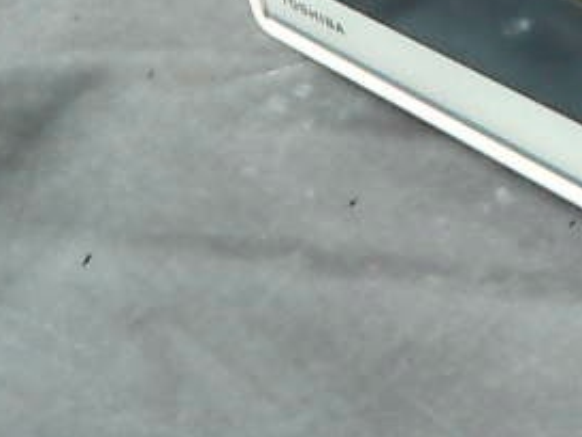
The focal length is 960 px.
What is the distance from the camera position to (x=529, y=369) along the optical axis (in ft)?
1.239

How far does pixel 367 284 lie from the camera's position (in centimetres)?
42.2

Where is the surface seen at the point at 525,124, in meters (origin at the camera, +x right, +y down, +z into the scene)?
(0.098, -0.040, 0.397)

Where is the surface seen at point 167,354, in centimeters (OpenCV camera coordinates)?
(-5.3, 5.9, 42.2)

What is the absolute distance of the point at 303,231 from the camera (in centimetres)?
44.9

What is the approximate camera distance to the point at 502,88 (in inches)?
15.58

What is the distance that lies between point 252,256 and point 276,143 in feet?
0.230

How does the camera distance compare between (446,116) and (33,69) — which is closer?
(446,116)

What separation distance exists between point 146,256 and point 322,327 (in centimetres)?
9.8

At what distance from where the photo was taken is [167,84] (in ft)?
1.747

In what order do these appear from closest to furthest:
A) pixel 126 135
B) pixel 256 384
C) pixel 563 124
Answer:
pixel 563 124 → pixel 256 384 → pixel 126 135

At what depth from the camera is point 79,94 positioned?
0.542 meters

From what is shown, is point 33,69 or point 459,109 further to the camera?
point 33,69

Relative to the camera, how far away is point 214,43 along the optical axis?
0.547 meters

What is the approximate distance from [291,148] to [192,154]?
0.050 metres

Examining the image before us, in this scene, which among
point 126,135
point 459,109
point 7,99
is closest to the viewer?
point 459,109

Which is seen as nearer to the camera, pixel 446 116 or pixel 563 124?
pixel 563 124

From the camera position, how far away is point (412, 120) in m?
0.479

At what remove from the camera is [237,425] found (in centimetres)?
39.3

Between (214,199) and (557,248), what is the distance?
167mm

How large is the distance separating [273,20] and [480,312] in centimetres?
19.8

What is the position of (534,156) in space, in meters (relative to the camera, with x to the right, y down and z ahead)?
(0.105, -0.027, 0.408)

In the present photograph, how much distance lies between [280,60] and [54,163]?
0.129 metres
